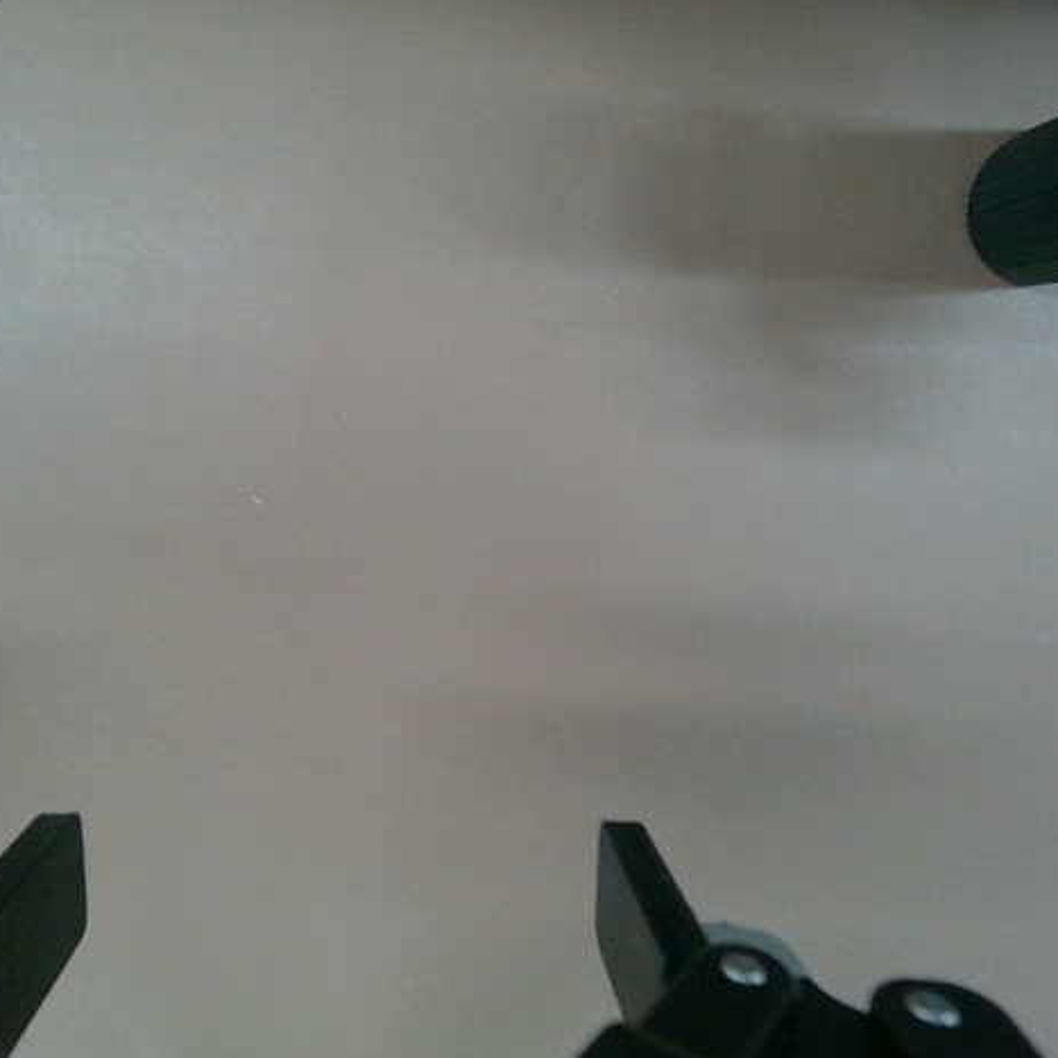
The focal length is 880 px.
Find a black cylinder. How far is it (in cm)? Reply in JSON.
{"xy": [1052, 193], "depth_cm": 45.6}
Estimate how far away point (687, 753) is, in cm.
59.5
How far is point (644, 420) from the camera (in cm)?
55.8
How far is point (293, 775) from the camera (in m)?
0.593
